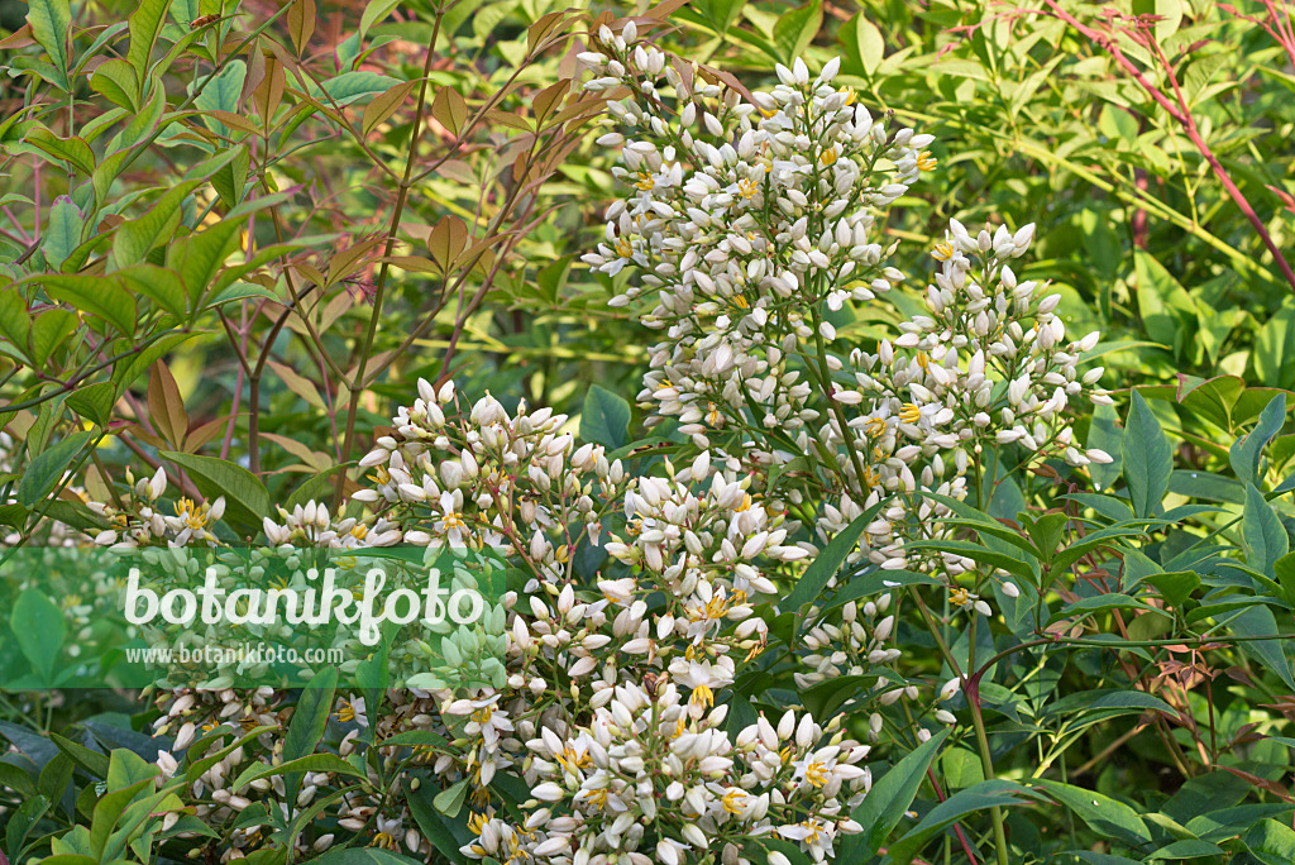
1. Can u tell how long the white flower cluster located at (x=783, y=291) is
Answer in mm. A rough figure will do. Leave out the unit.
183
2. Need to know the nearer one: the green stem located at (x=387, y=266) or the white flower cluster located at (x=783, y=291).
white flower cluster
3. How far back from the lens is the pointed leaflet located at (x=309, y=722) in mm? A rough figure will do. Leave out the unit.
338
